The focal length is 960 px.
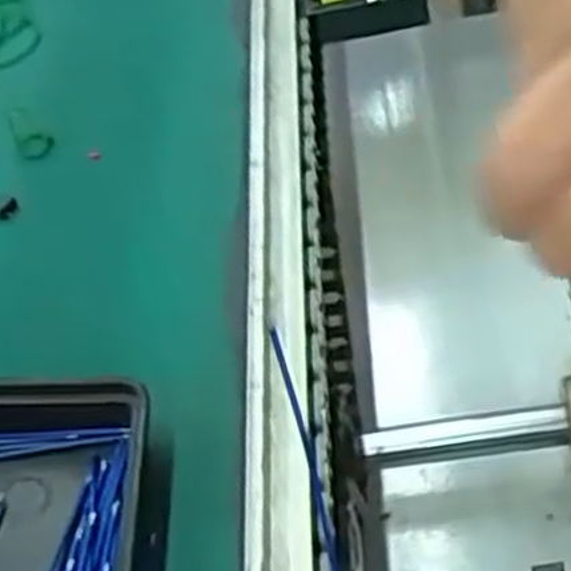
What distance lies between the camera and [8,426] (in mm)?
275

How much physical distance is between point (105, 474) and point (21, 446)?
1.06 inches

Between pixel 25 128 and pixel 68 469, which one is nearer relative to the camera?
pixel 68 469

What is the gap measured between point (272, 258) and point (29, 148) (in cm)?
12.3

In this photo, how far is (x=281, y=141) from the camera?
364 millimetres

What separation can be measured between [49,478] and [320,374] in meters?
0.09

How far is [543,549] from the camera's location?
13.87 inches

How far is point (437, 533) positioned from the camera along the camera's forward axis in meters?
0.37

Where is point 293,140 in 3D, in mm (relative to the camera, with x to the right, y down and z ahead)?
(3, -55, 366)

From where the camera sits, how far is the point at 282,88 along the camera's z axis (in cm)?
38.5

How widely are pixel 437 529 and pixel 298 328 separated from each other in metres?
0.12

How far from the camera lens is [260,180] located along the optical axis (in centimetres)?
34.5

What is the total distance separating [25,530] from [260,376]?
0.08 metres

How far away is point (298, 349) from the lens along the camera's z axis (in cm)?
30.3

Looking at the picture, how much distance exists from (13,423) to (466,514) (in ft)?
0.62

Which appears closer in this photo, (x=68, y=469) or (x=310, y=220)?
(x=68, y=469)

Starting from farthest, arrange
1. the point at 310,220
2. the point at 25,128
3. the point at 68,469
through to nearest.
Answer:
the point at 25,128
the point at 310,220
the point at 68,469

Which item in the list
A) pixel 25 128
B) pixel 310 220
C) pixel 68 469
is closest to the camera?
pixel 68 469

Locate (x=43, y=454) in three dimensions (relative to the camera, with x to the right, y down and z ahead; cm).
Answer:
(-6.9, 4.8, 27.7)

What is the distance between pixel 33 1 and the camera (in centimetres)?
43.8

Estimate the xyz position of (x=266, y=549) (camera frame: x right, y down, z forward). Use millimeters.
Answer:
(-5, 70, 254)

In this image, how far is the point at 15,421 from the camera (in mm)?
273

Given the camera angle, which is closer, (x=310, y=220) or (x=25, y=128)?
(x=310, y=220)
